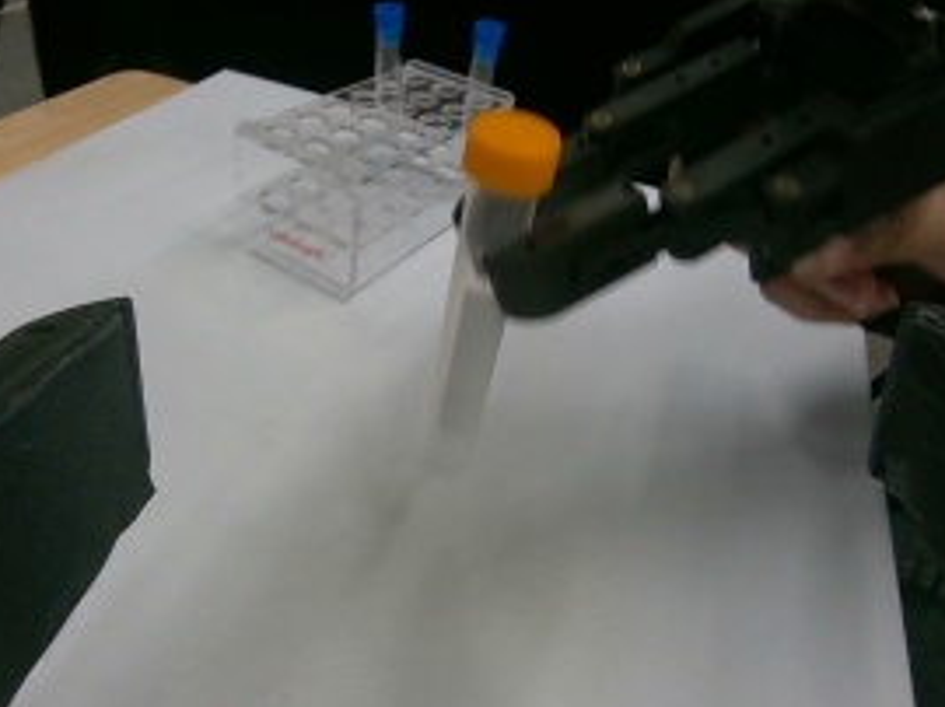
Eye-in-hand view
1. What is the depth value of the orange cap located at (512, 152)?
roughly 165 millimetres
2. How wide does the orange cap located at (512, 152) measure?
roughly 21 millimetres
